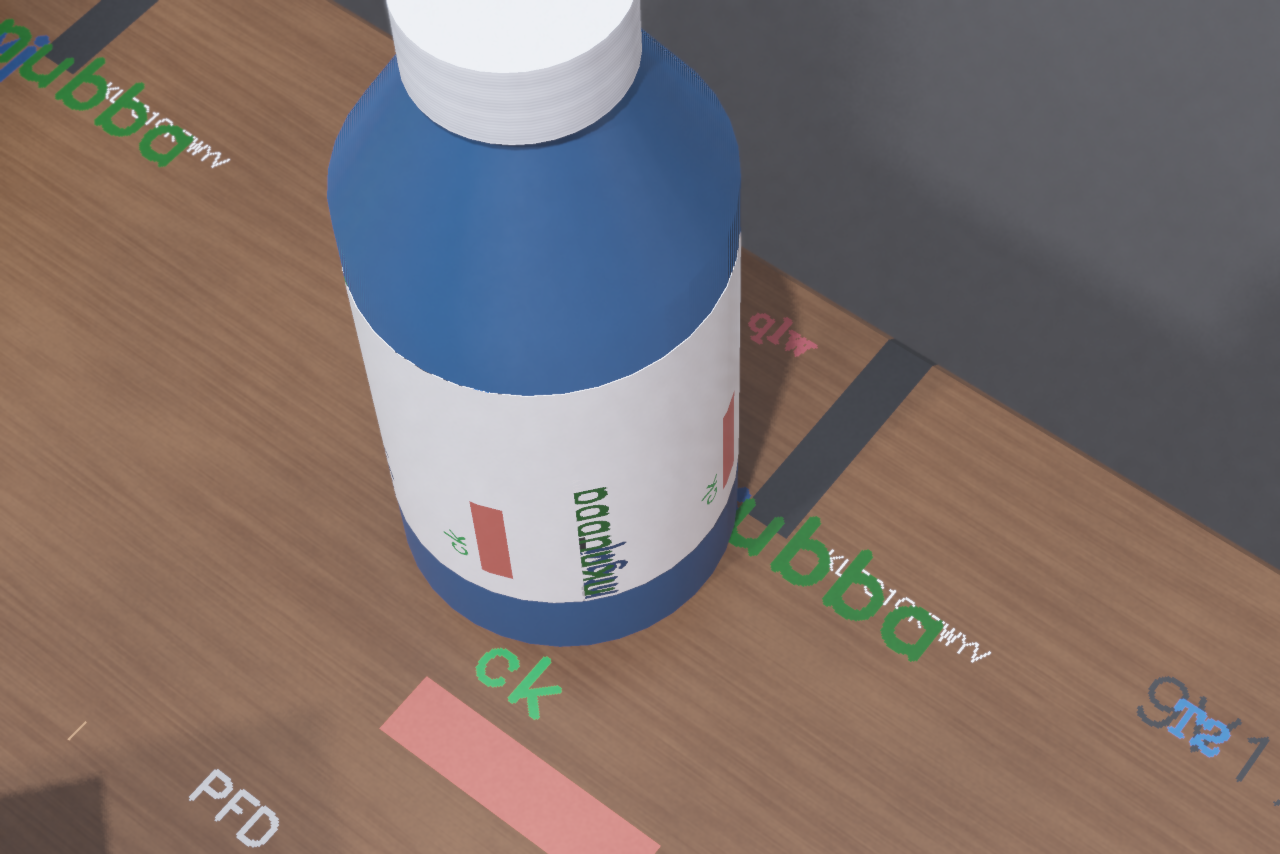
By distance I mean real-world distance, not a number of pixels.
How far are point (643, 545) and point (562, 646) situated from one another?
3.0 centimetres

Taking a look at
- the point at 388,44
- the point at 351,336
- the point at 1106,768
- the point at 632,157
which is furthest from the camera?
the point at 388,44

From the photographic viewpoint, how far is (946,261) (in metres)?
0.814

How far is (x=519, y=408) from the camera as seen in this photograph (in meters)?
0.303

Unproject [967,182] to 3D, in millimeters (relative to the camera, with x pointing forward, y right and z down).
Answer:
(773, 109, -82)

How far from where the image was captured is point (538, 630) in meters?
0.358

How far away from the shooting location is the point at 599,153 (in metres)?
0.281

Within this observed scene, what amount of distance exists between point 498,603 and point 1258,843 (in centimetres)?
11.9

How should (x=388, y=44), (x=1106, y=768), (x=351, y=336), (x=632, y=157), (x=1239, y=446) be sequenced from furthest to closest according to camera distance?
(x=1239, y=446), (x=388, y=44), (x=351, y=336), (x=1106, y=768), (x=632, y=157)

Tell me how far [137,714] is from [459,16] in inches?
5.50

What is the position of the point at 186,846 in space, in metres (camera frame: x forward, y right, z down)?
(0.346, -0.068, 0.063)

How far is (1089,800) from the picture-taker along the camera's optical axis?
0.345 meters

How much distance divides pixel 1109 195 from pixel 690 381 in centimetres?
44.4

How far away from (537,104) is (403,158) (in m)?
0.024

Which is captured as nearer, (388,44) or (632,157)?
(632,157)

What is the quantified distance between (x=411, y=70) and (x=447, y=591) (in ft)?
0.364

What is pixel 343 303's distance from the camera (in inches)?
15.65

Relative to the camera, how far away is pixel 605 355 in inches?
11.62

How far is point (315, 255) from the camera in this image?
0.403 metres

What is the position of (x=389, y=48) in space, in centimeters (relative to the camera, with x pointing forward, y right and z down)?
(42.8, -4.6, -7.0)

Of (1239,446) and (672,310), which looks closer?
(672,310)

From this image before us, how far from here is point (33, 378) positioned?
39.1 cm
